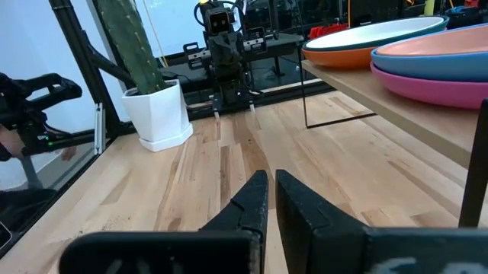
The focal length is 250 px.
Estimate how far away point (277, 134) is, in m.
0.55
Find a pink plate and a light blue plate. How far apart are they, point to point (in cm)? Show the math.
Pink plate: at (460, 94), depth: about 16.1 cm
Light blue plate: at (463, 67), depth: about 15.3 cm
Gap in the image plane: about 1.7 cm
Depth gap = 16.1 - 15.3 = 0.8 cm
Distance = sqrt(gap in the image plane^2 + depth gap^2) = sqrt(1.7^2 + 0.8^2) = 1.9 cm
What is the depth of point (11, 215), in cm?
43.5
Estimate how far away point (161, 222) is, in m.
0.36
